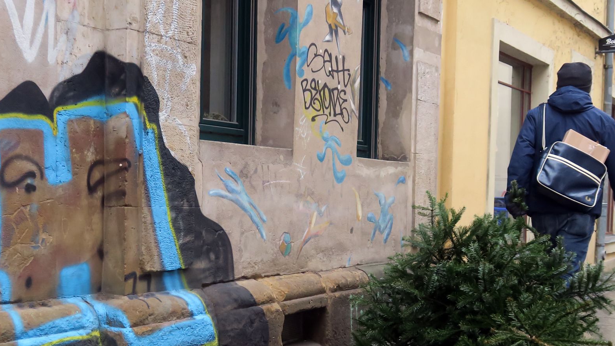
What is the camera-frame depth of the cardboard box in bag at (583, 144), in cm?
494.5
